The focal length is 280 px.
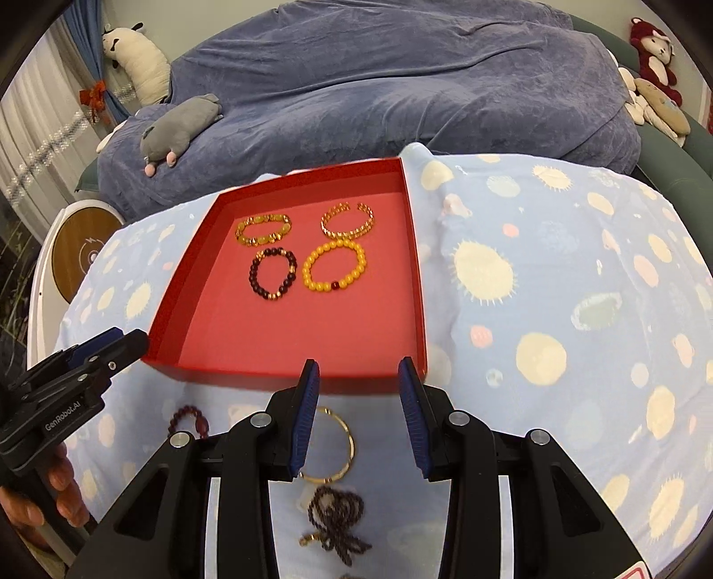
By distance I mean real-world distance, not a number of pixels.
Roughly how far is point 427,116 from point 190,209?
0.654 metres

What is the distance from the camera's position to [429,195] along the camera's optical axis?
297mm

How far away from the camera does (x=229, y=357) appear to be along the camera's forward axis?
0.232m

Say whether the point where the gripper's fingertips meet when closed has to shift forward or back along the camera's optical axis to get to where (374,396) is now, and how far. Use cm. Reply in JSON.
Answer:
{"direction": "forward", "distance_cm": 6.4}

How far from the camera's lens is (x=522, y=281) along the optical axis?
0.221 meters

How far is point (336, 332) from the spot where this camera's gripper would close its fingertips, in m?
0.101

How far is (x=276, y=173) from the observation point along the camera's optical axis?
794 mm

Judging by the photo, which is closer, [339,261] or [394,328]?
[394,328]

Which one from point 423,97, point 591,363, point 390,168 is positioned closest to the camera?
point 591,363

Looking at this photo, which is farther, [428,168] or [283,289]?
[428,168]

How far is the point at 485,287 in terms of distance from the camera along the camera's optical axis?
8.70 inches

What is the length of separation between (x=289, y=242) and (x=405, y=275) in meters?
0.139

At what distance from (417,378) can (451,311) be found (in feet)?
0.386

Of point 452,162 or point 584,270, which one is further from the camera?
point 452,162

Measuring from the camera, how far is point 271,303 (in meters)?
0.258

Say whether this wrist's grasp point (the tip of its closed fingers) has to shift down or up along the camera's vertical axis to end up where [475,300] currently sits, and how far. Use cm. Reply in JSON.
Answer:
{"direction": "up", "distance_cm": 3.6}

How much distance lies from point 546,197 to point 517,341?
8.52 inches

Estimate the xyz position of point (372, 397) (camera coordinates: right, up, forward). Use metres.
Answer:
(0.010, -0.071, 0.193)

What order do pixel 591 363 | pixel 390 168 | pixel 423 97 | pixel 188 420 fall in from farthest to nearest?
pixel 423 97, pixel 390 168, pixel 188 420, pixel 591 363

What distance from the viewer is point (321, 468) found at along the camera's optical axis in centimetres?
16.9

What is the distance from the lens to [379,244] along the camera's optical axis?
10.77 inches

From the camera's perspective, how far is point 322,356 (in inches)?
8.59

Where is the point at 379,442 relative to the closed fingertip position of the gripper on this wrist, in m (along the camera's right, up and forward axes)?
(0.014, -0.063, 0.045)

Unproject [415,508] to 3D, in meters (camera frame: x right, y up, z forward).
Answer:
(0.039, -0.139, 0.142)

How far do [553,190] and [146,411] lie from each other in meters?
0.561

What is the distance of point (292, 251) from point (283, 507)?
0.814ft

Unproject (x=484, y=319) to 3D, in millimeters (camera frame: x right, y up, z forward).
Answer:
(101, -16, 206)
